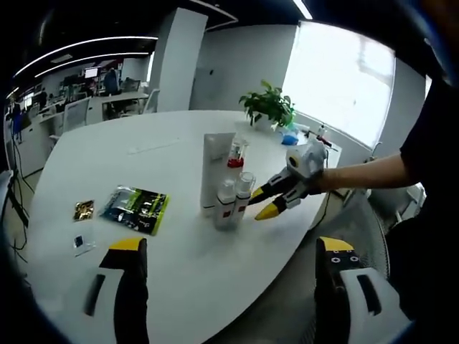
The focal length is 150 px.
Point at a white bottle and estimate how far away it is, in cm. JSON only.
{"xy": [224, 208], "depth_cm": 26.1}
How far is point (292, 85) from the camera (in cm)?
207.2
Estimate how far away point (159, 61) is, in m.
2.085
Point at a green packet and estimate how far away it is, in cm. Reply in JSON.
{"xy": [138, 208], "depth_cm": 28.5}
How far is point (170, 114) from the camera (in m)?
0.994
